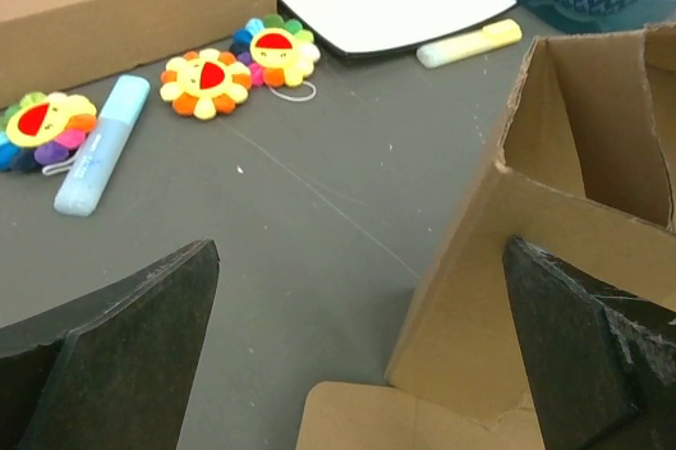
Prompt: If this photo were turned upside down, would the yellow marker @ (500, 33) show up to the right or left of the orange flower toy @ (205, 83)?
Response: left

Prompt: If you packed items into a bag while scanning the picture left to right, would the yellow marker @ (500, 33) go in after the rainbow flower toy @ (37, 134)?
Response: yes

Prompt: Suppose I flip the picture like a mirror. Where does the orange flower toy @ (205, 83) land relative to the rainbow flower toy @ (37, 134): left or right?
Response: left

